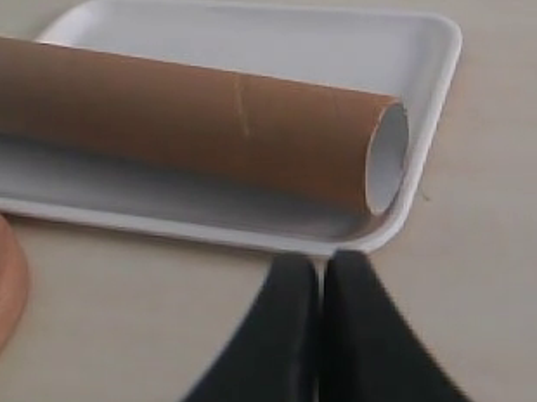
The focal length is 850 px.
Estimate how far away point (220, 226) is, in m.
0.39
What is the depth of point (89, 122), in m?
0.41
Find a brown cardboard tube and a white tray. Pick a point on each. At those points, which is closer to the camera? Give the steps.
Brown cardboard tube: pixel (319, 142), depth ≈ 35.6 cm
White tray: pixel (395, 52), depth ≈ 49.5 cm
Compare the depths: 35.6 < 49.5
Closer to the camera: brown cardboard tube
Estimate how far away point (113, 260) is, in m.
0.39
